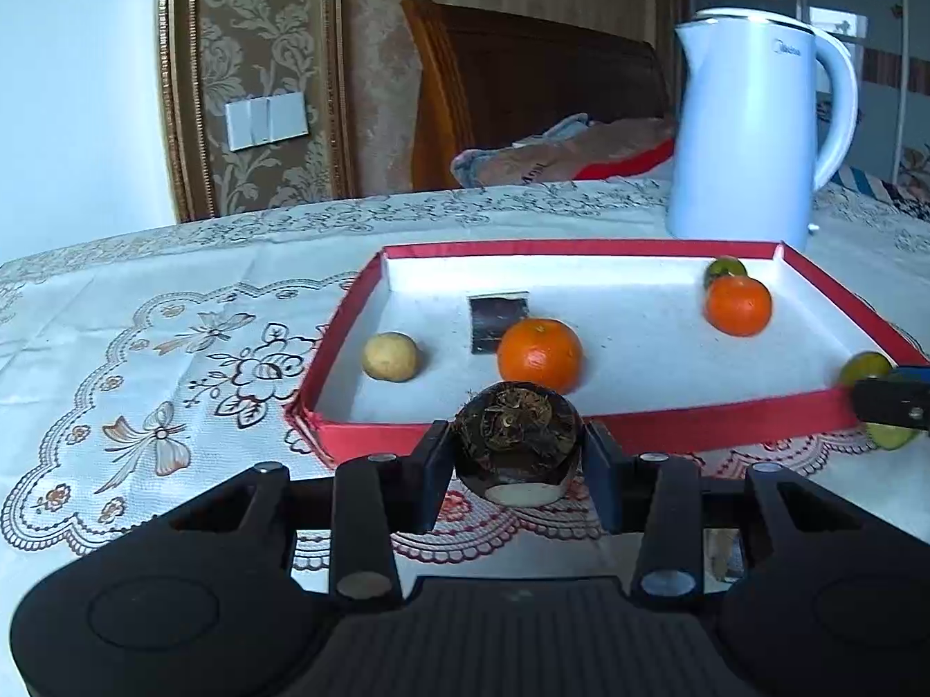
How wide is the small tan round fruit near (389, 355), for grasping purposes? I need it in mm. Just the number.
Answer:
29
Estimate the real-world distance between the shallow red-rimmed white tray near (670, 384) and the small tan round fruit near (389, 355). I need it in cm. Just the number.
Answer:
14.8
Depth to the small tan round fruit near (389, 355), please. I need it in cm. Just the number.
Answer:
25.7
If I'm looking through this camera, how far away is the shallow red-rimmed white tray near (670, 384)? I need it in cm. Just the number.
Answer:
26.8
